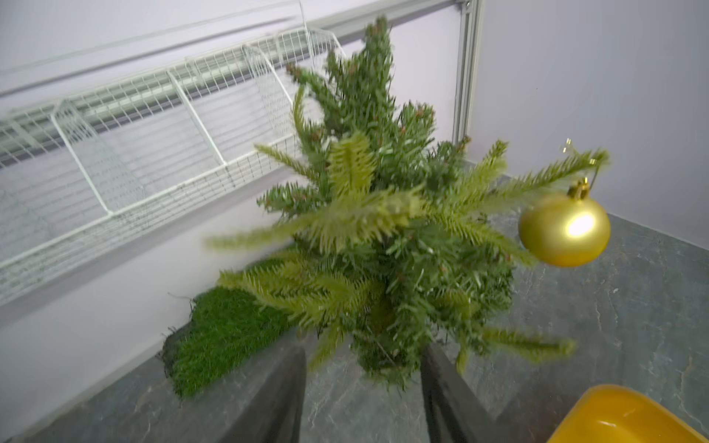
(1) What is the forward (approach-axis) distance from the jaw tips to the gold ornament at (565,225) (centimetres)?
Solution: 10.4
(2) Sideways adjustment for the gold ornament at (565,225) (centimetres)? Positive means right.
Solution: 15.8
